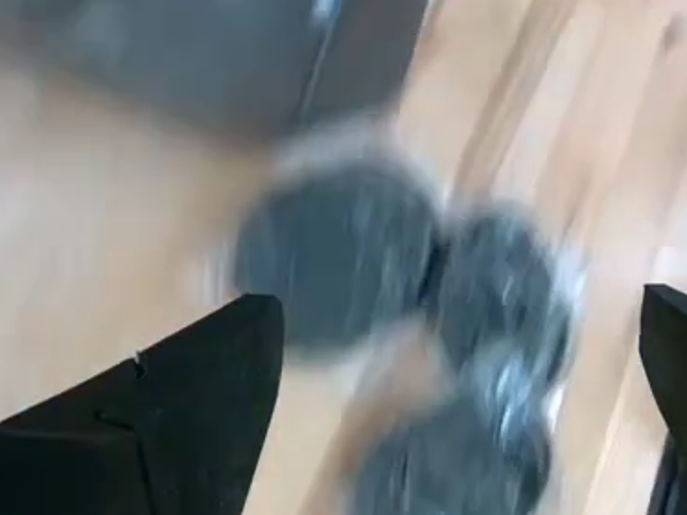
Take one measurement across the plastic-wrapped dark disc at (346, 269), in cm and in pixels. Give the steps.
True size ~ 7.0 cm
Opposite edges: (299, 182), (378, 326)
Apparent size = sqrt((378 - 299)**2 + (326 - 182)**2) = 164 px
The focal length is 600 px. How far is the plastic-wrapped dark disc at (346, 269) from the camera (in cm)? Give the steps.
Distance = focal length * true size / apparent size = 600 * 7.0 / 164 = 25.6 cm
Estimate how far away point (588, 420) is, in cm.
31.4
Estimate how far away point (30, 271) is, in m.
0.205
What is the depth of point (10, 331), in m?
0.200
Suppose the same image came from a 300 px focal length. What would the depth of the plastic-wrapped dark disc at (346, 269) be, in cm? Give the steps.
Distance = focal length * true size / apparent size = 300 * 7.0 / 164 = 12.8 cm
